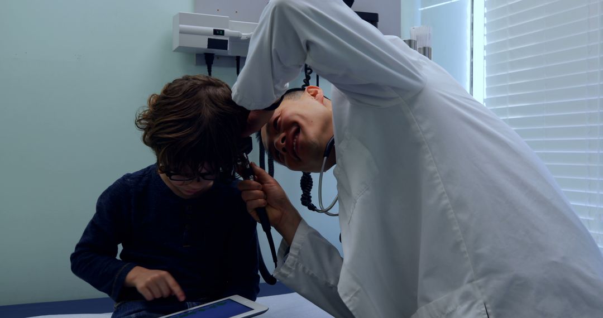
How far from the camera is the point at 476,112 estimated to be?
3.35ft

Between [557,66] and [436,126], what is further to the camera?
[557,66]

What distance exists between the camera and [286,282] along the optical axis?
3.99 feet

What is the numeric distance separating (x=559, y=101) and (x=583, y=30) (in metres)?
0.31

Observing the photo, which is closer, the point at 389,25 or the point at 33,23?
the point at 33,23

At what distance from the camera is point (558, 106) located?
2094 millimetres

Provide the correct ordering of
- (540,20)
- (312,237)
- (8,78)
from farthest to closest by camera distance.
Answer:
(540,20) → (8,78) → (312,237)

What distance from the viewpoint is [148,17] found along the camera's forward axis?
78.3 inches

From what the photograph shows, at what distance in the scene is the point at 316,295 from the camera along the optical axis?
4.06ft

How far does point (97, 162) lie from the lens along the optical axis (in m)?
1.93

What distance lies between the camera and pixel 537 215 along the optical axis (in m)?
0.93

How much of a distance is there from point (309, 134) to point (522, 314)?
633mm

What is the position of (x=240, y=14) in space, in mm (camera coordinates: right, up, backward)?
(-283, 676, -2139)

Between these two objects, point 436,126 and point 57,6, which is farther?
point 57,6

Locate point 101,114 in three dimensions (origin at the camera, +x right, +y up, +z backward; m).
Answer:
(-0.84, 0.19, -1.92)

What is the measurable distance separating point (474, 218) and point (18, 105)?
1.74m

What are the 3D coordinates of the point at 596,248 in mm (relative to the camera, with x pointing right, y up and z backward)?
(655, -199, -1018)

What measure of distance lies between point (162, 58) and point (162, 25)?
146 mm

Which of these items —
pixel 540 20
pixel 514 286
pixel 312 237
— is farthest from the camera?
pixel 540 20

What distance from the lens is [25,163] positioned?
1817 mm

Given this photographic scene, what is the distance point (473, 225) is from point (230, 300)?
2.04ft

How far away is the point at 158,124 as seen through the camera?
3.66 feet

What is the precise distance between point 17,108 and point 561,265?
6.26 ft
